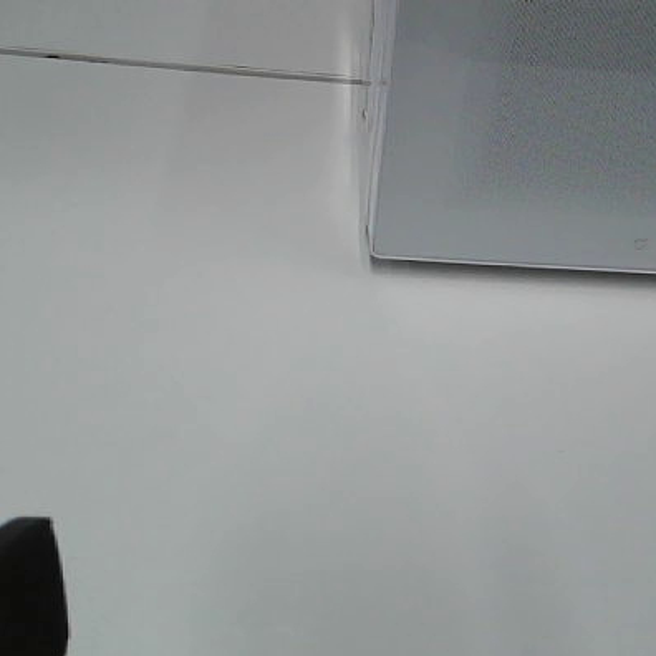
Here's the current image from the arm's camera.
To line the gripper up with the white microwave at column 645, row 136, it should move fifteen centimetres to the right and three centimetres up.
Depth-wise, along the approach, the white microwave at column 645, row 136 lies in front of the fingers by thirty-seven centimetres.
